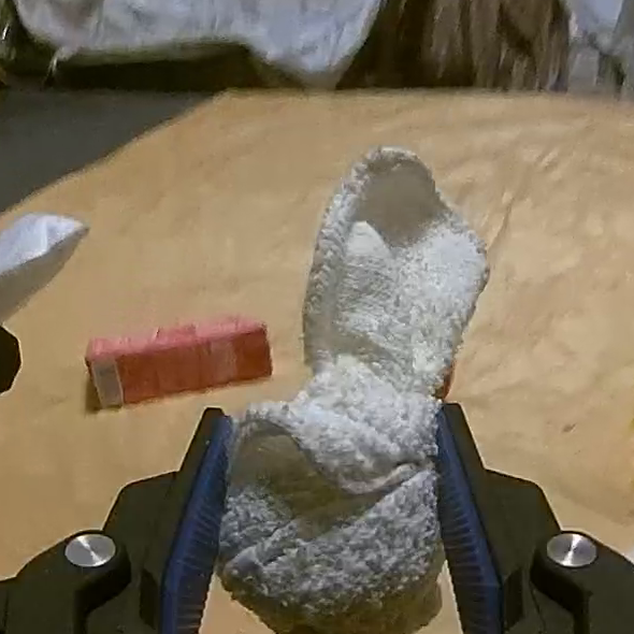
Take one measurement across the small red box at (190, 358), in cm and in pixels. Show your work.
Physical span ≈ 12.3 cm
Edge pixels: (90, 375), (268, 346)
Span in pixels = sqrt((268 - 90)^2 + (375 - 346)^2) = 180 px
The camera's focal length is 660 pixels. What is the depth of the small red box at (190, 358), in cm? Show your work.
Depth = focal length * physical span / span in pixels = 660 * 12.3 / 180 = 45.1 cm
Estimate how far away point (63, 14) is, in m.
1.840
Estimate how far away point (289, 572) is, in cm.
9.8
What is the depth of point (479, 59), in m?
2.438
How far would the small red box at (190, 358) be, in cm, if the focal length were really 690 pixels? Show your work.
Depth = focal length * physical span / span in pixels = 690 * 12.3 / 180 = 47.1 cm
